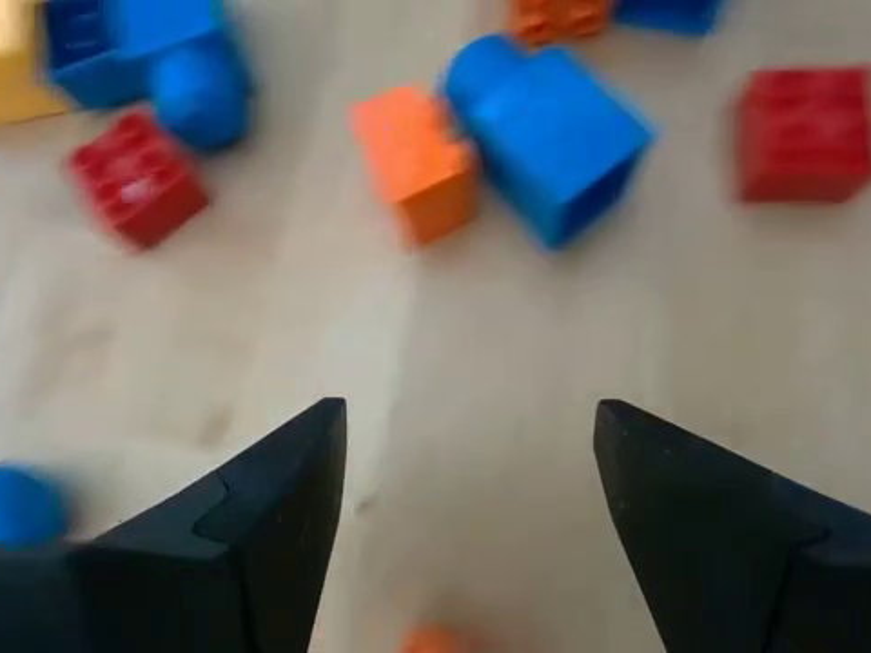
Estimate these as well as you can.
The arm sets a ruler down so it separates the orange block at (421, 162) from the blue brick at (559, 133). Which side of the ruler is the orange block at (421, 162) on in the image, left or right? Answer: left
Loading items starting from the right side of the image, is the blue brick at (559, 133) loaded after or before the orange block at (421, 162)? Answer: before
